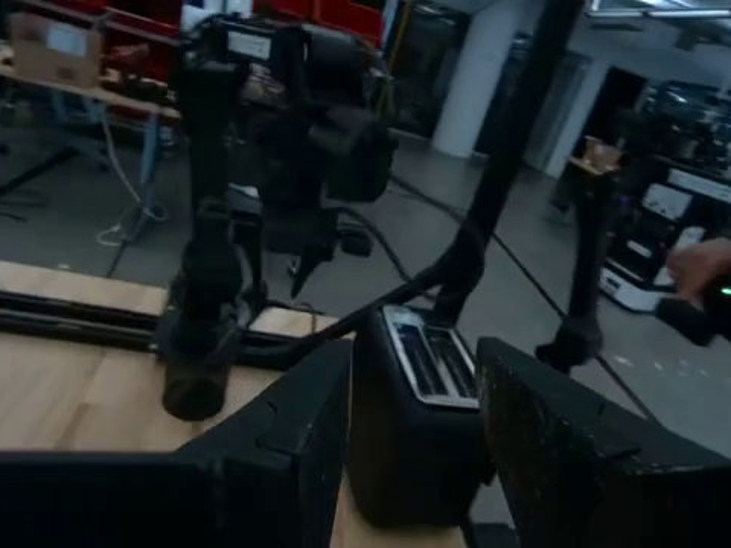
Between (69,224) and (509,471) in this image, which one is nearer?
(509,471)

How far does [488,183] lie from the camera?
2.211 feet

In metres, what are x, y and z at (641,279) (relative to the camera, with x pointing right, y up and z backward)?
(2.422, -0.047, -4.235)

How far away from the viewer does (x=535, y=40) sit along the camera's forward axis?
23.15 inches

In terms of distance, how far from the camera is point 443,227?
461.2 cm

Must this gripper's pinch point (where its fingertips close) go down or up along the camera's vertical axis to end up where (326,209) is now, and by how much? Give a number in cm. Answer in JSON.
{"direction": "up", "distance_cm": 8.4}

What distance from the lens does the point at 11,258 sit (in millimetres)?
2416

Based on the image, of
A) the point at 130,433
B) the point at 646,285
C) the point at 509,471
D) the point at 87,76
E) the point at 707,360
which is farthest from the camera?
the point at 646,285

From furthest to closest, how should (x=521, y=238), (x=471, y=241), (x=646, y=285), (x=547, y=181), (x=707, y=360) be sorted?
(x=547, y=181), (x=521, y=238), (x=646, y=285), (x=707, y=360), (x=471, y=241)

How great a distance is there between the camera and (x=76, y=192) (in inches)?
129.12

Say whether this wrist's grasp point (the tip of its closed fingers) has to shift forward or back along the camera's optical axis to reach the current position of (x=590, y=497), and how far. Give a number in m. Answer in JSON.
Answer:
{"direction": "back", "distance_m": 0.047}

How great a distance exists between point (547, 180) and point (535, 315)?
11.255 feet

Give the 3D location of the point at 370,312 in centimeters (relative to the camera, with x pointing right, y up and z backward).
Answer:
(0.8, -5.3, -66.8)

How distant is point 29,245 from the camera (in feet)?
8.379

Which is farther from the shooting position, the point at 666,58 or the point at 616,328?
the point at 666,58

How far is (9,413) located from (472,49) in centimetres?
609.9

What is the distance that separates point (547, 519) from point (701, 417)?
11.618 feet

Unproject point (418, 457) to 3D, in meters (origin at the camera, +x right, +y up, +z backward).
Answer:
(0.056, -0.194, -0.516)

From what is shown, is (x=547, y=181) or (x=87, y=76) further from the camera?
(x=547, y=181)

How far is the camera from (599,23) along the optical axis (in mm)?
5618

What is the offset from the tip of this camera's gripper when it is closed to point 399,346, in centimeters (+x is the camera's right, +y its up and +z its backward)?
(2.9, -6.7, -48.7)

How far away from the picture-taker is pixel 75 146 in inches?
142.26

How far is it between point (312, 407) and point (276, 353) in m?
0.727

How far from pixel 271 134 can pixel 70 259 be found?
8.199 ft

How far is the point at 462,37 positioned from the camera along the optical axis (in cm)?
565.5

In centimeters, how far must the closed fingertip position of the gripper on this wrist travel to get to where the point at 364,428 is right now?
51.2

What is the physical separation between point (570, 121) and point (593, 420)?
6.771m
